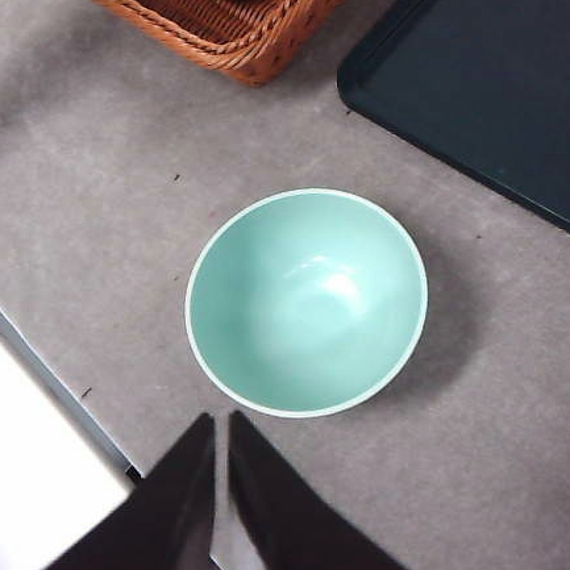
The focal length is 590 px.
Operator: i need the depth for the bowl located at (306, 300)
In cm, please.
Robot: It's 35.0 cm away.
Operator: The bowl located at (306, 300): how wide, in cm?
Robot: Approximately 12.5 cm.
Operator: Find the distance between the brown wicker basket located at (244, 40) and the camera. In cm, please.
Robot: Roughly 35.2 cm.
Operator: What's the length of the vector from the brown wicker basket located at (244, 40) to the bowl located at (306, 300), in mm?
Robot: About 159 mm.
